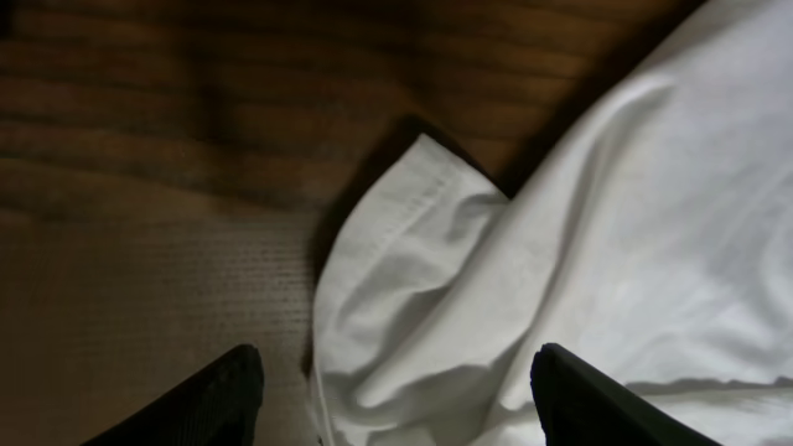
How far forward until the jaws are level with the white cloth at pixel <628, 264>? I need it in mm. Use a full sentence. The forward distance from the fingertips along the tool axis to the white cloth at pixel <628, 264> is 71 mm.
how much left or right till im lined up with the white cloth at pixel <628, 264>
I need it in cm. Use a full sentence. With respect to the gripper tips, the lateral displacement of the white cloth at pixel <628, 264> is 9.6 cm right.
